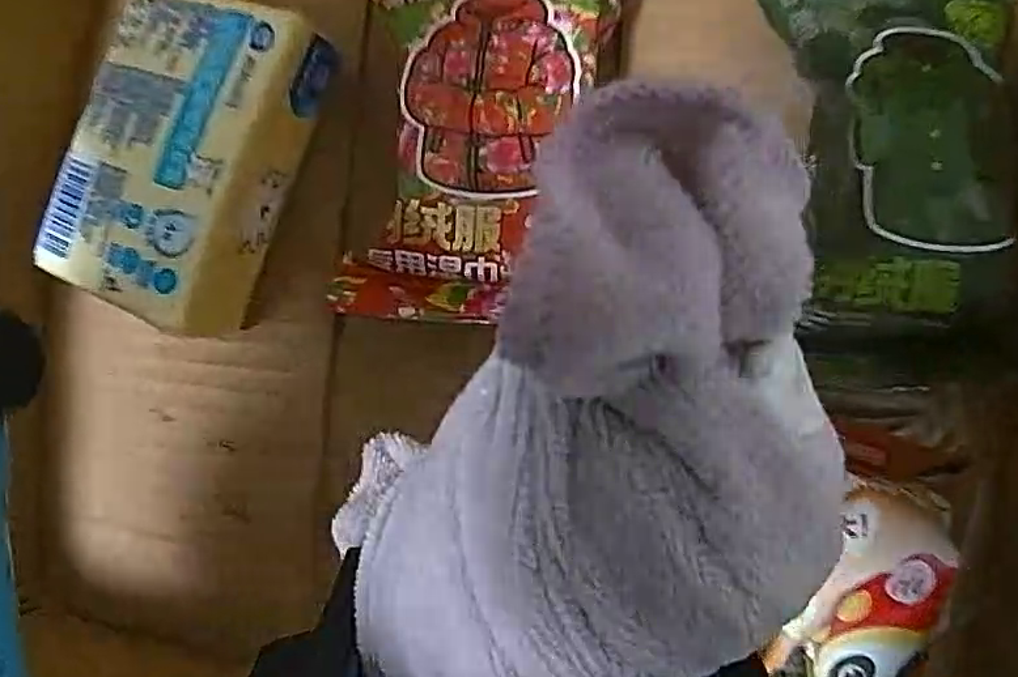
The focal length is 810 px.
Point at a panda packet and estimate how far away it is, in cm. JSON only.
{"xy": [878, 616], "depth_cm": 16.2}
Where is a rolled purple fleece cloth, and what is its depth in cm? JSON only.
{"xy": [616, 446], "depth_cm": 7.3}
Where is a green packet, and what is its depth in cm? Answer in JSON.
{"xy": [904, 119], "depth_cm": 16.1}
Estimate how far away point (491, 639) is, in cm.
8.2
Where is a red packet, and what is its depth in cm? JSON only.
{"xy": [492, 132], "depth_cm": 20.8}
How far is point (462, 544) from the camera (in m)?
0.083
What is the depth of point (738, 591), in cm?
7.1
